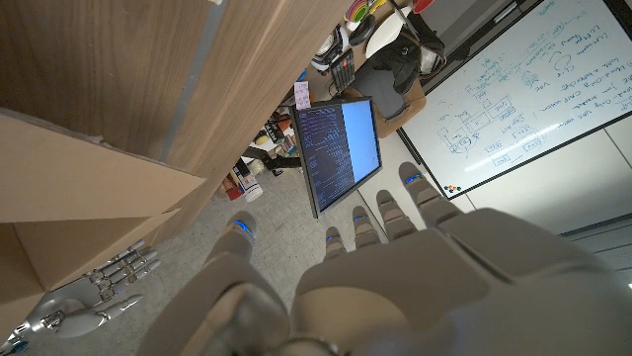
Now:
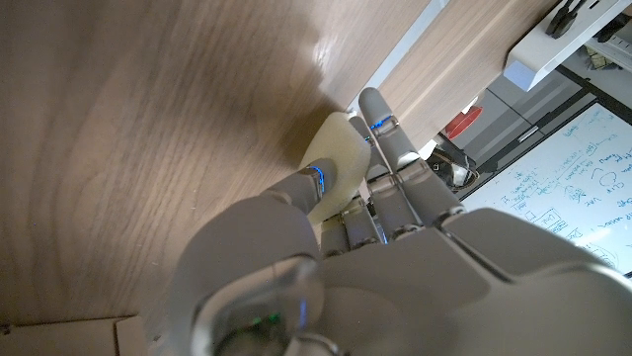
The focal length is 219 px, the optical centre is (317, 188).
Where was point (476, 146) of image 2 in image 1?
[454, 31]
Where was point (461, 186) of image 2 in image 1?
[428, 74]
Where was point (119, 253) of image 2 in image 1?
[77, 50]
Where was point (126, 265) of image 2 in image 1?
[87, 68]
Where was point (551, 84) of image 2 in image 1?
out of view
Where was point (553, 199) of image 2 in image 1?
[510, 86]
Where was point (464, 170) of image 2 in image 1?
[433, 55]
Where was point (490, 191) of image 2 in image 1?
[457, 80]
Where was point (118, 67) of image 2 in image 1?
out of view
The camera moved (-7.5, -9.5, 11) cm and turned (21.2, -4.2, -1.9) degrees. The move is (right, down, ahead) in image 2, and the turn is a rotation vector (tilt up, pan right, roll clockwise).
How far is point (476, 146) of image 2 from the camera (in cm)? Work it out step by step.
In image 1: (454, 31)
Lens distortion: small, but non-square pixels can throw off triangulation
Depth ≈ 178.2 cm
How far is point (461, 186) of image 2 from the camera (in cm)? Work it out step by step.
In image 1: (428, 74)
Lens distortion: small, but non-square pixels can throw off triangulation
Depth ≈ 139.0 cm
